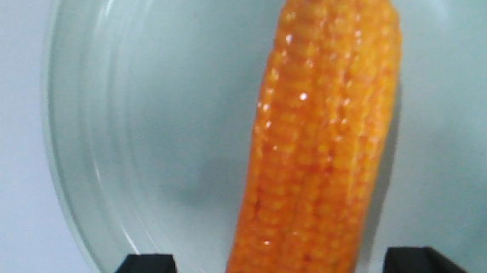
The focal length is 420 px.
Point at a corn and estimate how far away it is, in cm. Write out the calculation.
Pixel: (319, 187)
Endpoints: (250, 165), (373, 189)
Apparent size = sqrt((373 - 250)^2 + (189 - 165)^2) = 125 px
Real size ≈ 3.6 cm
Distance from the camera = focal length * real size / apparent size = 420 * 3.6 / 125 = 12.1 cm
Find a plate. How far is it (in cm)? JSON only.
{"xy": [128, 144], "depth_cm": 16.7}
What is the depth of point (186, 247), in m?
0.166
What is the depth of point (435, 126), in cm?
14.2
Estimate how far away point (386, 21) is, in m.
0.113
